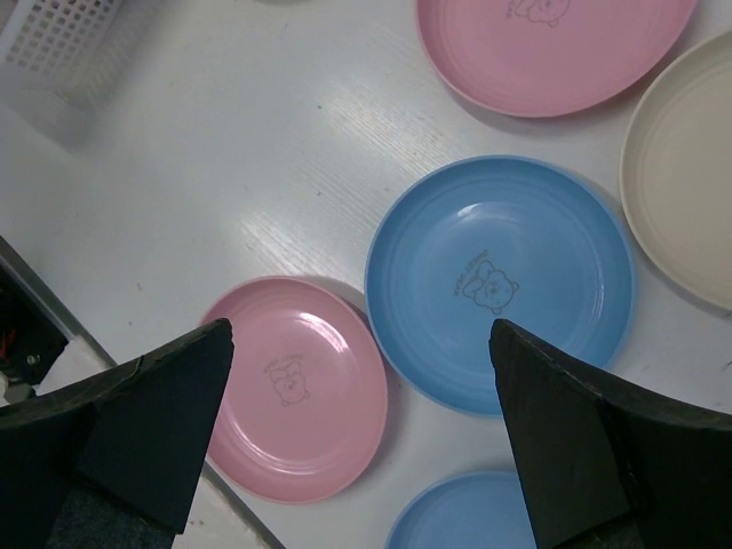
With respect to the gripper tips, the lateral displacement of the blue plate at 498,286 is 102mm to the right.
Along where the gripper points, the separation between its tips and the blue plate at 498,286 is 140mm.
